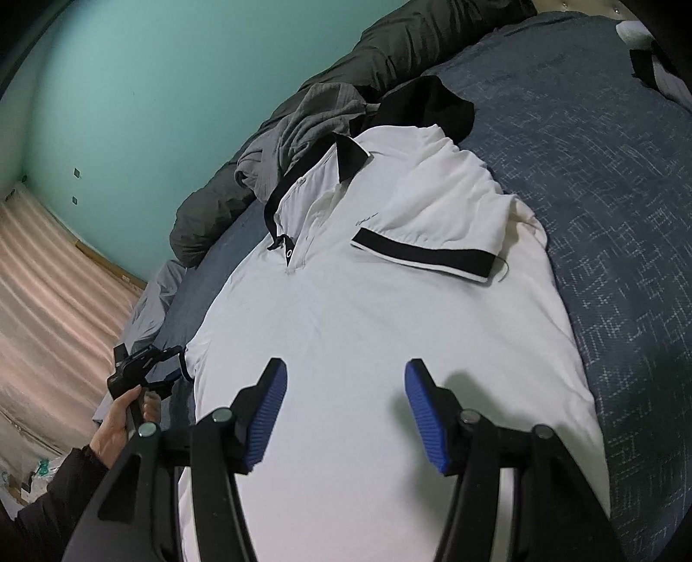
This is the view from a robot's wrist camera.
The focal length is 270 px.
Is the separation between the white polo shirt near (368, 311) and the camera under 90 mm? nope
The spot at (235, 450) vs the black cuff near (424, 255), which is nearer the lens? the spot at (235, 450)
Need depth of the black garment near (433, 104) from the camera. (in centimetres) 25.4 cm
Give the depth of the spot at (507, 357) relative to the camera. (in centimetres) 11.0 cm
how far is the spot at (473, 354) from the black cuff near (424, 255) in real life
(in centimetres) 8.7 cm
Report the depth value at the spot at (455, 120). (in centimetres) 24.8 cm
